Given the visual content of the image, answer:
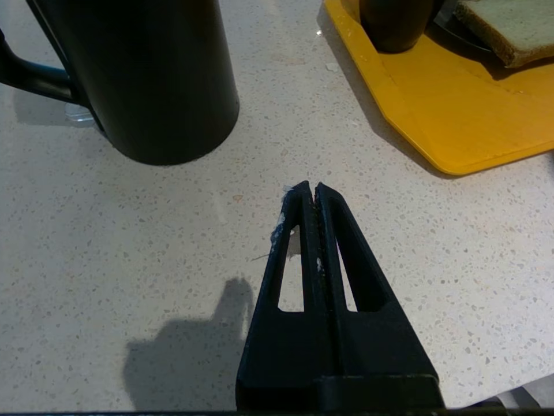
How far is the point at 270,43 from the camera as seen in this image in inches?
16.50

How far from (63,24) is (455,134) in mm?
338

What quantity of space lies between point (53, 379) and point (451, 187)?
36.2 cm

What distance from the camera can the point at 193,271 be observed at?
0.992 ft

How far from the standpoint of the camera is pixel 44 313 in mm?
286

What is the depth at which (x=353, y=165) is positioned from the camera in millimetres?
348

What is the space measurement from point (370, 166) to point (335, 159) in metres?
0.033

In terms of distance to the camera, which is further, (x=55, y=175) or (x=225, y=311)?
(x=55, y=175)

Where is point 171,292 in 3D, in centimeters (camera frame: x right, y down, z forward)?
(-8.5, 6.8, 29.4)

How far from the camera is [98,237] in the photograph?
31.4 centimetres

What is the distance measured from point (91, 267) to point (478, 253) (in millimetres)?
324

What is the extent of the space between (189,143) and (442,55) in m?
0.297

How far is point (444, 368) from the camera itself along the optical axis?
0.261 meters

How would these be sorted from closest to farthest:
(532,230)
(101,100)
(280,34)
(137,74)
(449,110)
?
(137,74)
(101,100)
(532,230)
(449,110)
(280,34)

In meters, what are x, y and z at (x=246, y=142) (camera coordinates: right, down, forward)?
(-0.030, -0.064, 0.359)

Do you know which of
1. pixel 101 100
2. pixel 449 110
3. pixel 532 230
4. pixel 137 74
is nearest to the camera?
pixel 137 74

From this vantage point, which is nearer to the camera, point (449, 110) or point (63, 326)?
point (63, 326)

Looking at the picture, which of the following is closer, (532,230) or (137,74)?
(137,74)

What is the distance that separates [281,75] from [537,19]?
0.276 m

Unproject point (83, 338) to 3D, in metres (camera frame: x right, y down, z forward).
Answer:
(-0.148, 0.099, 0.279)

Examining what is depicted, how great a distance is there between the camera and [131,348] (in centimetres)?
27.5

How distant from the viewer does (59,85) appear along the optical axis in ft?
1.030

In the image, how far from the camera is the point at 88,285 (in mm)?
297
